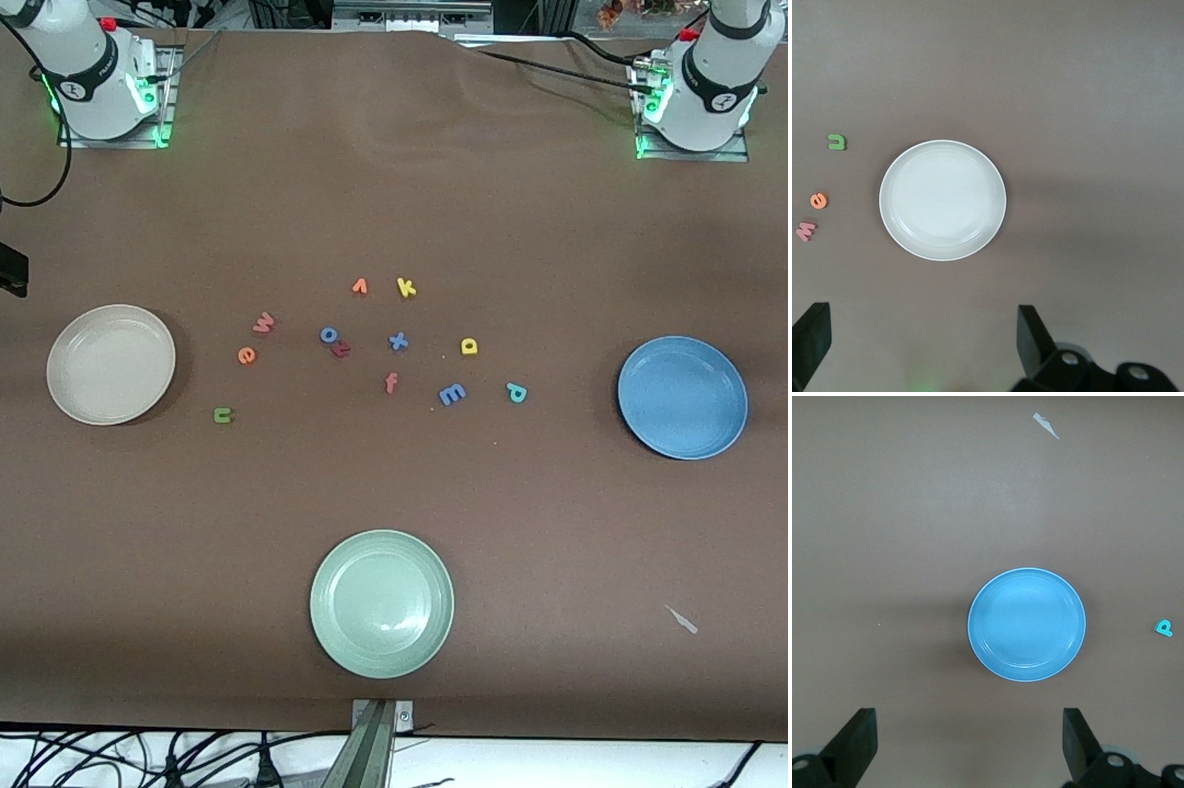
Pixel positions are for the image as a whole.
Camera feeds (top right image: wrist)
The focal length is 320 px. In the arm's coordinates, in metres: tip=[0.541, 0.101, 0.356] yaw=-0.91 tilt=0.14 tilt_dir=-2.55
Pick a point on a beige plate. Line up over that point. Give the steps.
Beige plate: at (943, 200)
Spot straight below the gripper: (940, 176)
Offset right in the picture ≈ 0.004 m
Offset up in the picture ≈ -0.040 m
Picture right, in the arm's axes = (cos(yaw), sin(yaw)) = (cos(-0.91), sin(-0.91)) = (0.614, -0.790)
Picture up, in the arm's axes = (-sin(yaw), cos(yaw)) = (0.790, 0.614)
Move = offset right * picture right + offset up * picture up = 0.004 * (0.614, -0.790) + (-0.040) * (0.790, 0.614) = (-0.029, -0.028) m
New position = tip + move = (0.541, 0.101) + (-0.029, -0.028) = (0.512, 0.073) m
Distance to move = sqrt((-0.029)^2 + (-0.028)^2) = 0.040 m
Lined up before the move (within 0.02 m)? 0.040 >= 0.02, so no
